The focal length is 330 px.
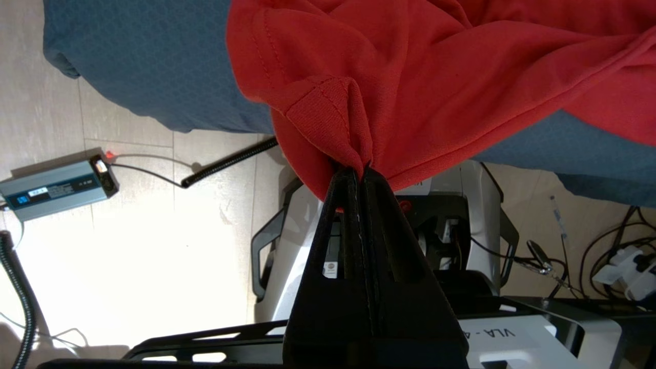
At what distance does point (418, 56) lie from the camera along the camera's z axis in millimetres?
172

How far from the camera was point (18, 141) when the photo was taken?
676mm

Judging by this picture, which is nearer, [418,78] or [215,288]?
[418,78]

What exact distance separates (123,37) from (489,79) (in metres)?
0.187

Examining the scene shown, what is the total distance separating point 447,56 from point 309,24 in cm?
7.3

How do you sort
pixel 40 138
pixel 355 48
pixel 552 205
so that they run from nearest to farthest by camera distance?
1. pixel 355 48
2. pixel 40 138
3. pixel 552 205

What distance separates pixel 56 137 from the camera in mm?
682

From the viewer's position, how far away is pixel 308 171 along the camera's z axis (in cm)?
13.8

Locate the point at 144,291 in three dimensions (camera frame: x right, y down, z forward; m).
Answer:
(-0.479, 0.265, 0.875)

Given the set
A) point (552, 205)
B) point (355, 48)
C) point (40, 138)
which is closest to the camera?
point (355, 48)

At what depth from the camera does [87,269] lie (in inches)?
32.48

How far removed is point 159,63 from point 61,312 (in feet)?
3.301

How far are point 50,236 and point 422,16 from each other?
929 millimetres

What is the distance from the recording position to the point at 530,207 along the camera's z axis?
3.100ft

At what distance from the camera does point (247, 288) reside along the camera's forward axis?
90.8cm

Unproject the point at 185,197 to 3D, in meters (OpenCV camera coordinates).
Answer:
(-0.327, 0.015, 0.772)

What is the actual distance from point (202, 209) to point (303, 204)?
315 mm

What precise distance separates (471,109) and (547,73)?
4.2 centimetres

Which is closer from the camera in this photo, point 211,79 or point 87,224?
point 211,79

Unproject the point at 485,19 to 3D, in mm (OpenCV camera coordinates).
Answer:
(91, -99, 190)

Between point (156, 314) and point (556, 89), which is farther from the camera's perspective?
point (156, 314)

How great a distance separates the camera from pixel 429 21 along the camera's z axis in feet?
0.568

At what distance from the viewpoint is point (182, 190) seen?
0.764 m
